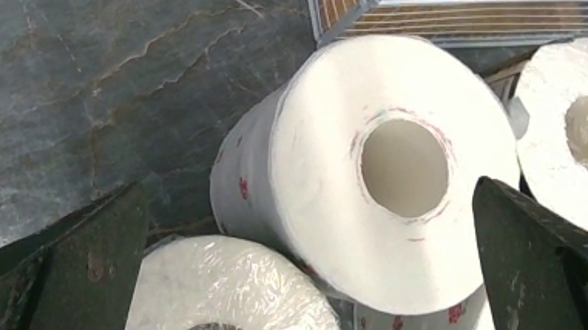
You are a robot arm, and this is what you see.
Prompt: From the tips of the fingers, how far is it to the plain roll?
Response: ~9.5 centimetres

